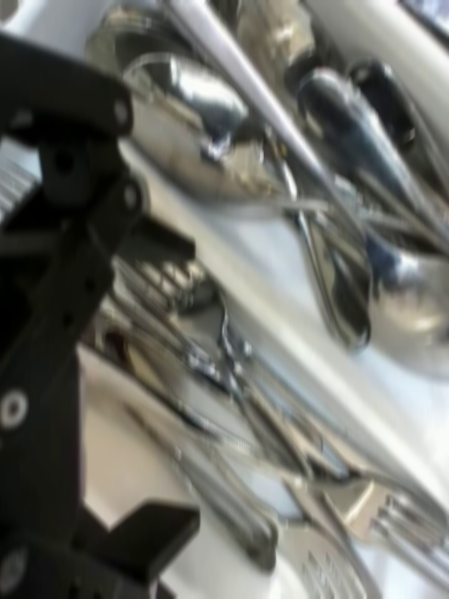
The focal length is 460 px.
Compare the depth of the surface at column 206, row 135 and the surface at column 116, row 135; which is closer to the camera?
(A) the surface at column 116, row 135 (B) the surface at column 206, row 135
A
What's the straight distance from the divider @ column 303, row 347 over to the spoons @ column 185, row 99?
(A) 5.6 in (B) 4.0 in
B
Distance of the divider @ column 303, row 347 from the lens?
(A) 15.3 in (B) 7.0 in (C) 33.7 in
B
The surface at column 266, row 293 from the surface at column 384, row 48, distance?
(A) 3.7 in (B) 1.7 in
A
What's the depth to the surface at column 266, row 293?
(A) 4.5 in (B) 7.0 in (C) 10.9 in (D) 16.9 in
B
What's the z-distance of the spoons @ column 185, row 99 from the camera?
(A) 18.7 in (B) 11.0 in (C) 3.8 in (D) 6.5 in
D
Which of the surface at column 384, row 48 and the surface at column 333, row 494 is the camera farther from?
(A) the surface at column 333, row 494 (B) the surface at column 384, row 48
A
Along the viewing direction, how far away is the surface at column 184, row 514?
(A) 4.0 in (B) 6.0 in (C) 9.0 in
B
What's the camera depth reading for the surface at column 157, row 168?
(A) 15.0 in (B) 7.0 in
B
